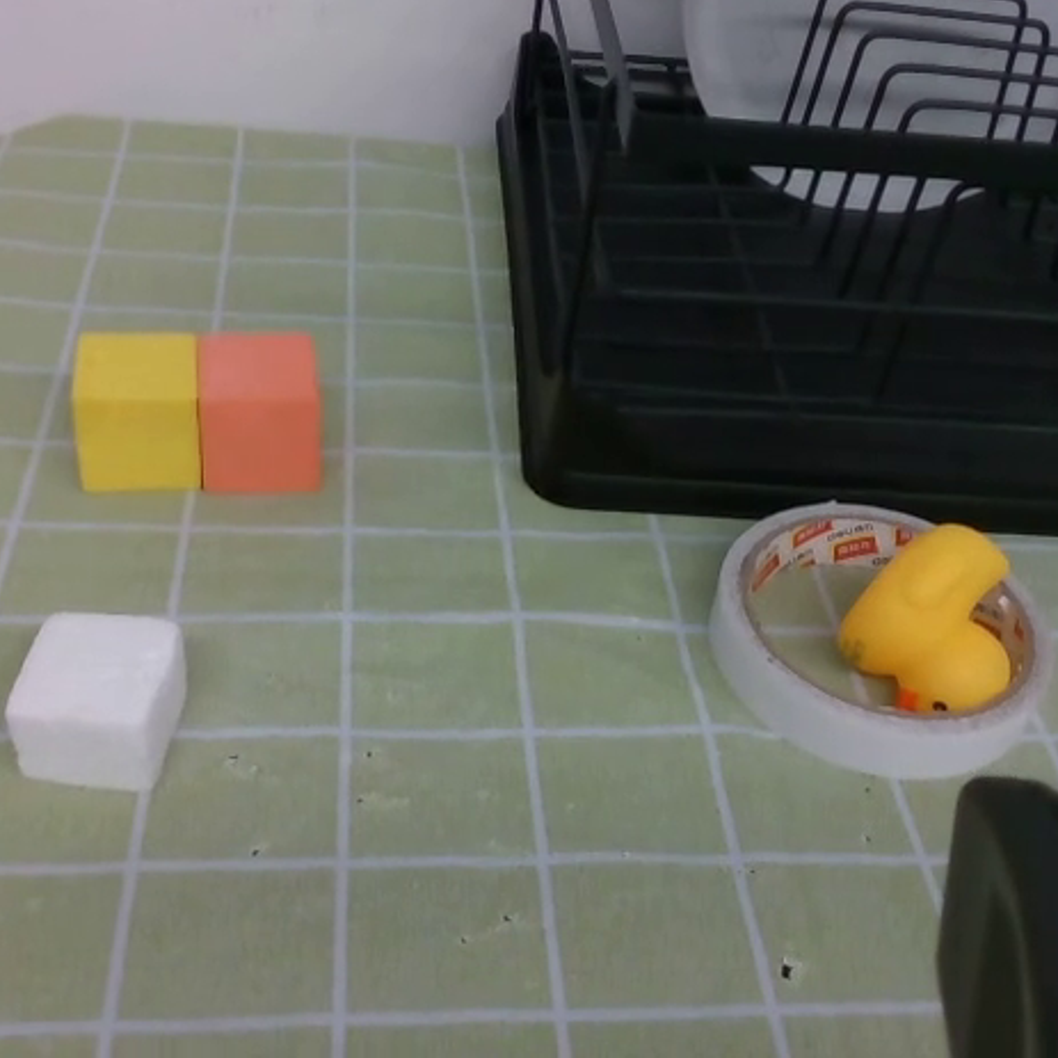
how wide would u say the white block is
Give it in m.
0.044 m

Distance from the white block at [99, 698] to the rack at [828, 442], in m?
0.251 m

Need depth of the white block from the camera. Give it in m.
0.342 m

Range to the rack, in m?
0.465 m

